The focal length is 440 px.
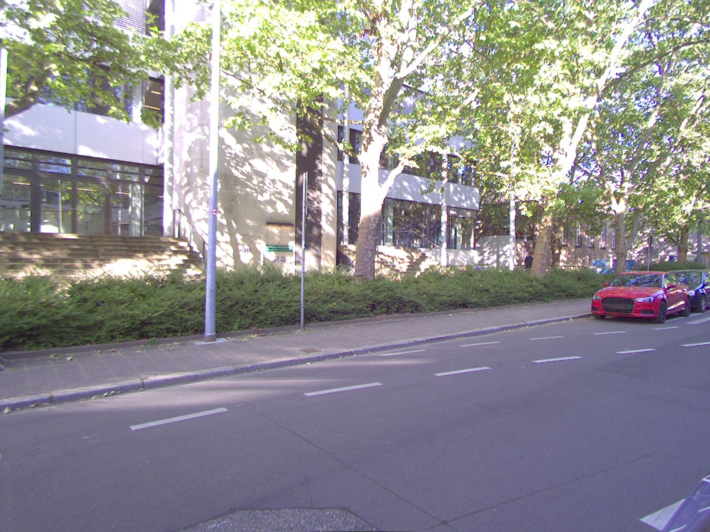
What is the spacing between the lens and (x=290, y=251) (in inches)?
728

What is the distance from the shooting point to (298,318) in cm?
952

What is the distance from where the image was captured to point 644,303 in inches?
465

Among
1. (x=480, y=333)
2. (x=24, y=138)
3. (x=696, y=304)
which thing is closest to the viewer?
(x=480, y=333)

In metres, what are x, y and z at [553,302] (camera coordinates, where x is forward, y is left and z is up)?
(15.89, -7.21, -1.27)

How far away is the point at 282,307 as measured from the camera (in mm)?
9397

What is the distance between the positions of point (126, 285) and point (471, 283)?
10128 mm

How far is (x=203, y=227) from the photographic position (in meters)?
16.6

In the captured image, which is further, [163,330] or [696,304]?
[696,304]

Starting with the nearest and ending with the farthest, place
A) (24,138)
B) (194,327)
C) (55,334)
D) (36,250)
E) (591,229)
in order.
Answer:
(55,334) → (194,327) → (36,250) → (24,138) → (591,229)

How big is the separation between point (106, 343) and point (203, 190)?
406 inches

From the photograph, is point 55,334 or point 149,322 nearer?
point 55,334

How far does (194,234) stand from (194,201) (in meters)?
1.19

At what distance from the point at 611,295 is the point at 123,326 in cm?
1218

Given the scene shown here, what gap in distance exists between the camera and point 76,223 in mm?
18079

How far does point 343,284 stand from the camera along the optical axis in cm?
1121

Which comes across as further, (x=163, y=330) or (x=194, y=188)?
(x=194, y=188)

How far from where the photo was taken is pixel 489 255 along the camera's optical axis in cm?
4424

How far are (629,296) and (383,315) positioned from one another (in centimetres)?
694

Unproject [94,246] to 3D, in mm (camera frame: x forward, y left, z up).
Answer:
(14182, 8282, 597)

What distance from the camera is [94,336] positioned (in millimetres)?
7186

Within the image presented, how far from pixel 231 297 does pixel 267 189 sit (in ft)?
30.2

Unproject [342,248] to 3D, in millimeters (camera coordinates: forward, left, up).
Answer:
(21044, 582, 838)
